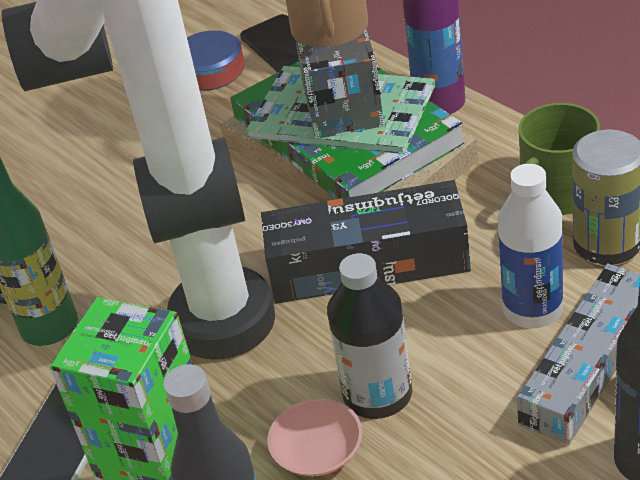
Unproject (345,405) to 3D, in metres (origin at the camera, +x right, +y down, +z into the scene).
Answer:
(0.023, 0.146, 1.153)

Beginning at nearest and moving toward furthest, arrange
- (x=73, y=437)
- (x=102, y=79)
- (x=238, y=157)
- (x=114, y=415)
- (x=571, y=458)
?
(x=114, y=415) → (x=571, y=458) → (x=73, y=437) → (x=238, y=157) → (x=102, y=79)

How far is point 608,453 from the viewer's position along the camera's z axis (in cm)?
110.1

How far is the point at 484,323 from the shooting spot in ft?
4.04

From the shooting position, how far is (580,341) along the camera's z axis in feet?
3.76

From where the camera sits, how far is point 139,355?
0.96m

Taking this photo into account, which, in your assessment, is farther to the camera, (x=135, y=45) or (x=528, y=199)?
(x=528, y=199)

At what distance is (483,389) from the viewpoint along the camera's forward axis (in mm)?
1171

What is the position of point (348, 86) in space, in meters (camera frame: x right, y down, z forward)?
(0.029, -0.156, 1.322)

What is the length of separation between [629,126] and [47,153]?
127.0cm

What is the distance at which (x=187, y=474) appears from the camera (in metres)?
0.95

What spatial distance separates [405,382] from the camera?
1153 millimetres

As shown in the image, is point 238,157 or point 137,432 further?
point 238,157

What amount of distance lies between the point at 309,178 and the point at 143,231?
18.7 centimetres

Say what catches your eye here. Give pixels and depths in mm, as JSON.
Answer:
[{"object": "bottle", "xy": [369, 341], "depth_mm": 1096}, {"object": "box", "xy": [341, 87], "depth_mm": 1321}]

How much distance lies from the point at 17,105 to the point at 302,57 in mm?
455

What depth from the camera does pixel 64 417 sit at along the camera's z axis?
47.37 inches

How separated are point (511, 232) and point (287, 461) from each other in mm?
280
